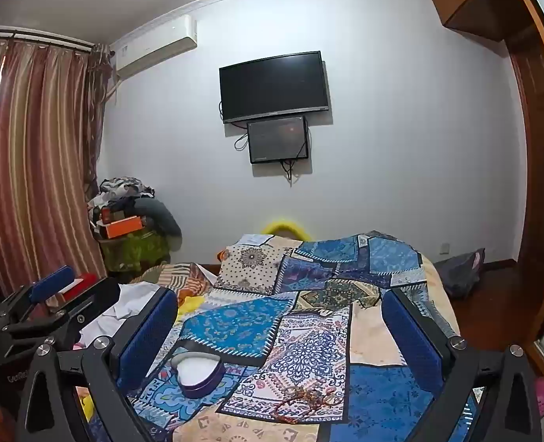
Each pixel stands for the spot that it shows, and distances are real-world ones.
the point at (470, 197) ↔ the point at (252, 164) distance: 66.5 inches.
farther from lens, the point at (129, 338) or the point at (237, 263): The point at (237, 263).
closer to viewer the point at (470, 197) vs the point at (287, 381): The point at (287, 381).
the point at (252, 164) depth value: 67.2 inches.
the point at (367, 402) depth value: 9.6 inches.
sensor-to-point at (339, 65) distance: 55.0 inches.
